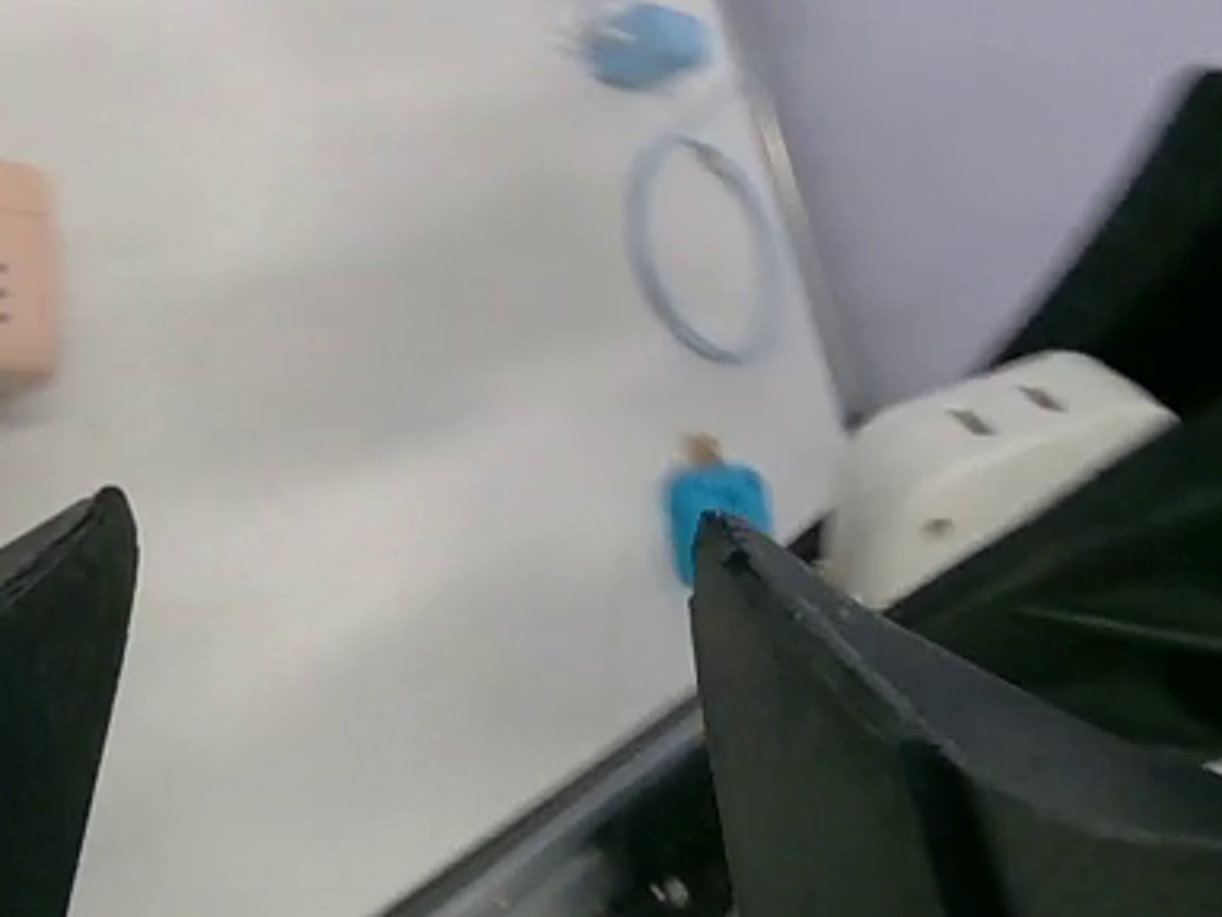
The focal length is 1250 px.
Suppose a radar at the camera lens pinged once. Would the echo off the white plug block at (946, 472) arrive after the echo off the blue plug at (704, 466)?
no
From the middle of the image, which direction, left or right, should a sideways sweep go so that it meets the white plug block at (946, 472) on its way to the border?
right
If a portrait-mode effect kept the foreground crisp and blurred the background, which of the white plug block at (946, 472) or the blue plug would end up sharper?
the white plug block
